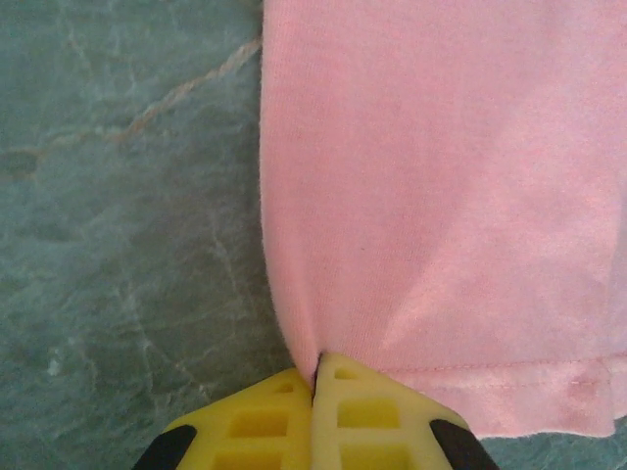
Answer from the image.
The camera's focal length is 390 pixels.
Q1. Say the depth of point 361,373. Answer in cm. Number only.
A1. 8.3

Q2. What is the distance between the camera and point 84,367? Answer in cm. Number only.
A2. 8.2

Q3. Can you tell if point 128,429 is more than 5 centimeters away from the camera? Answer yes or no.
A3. yes

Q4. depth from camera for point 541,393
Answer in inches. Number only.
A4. 4.5

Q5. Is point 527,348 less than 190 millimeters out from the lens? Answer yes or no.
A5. yes

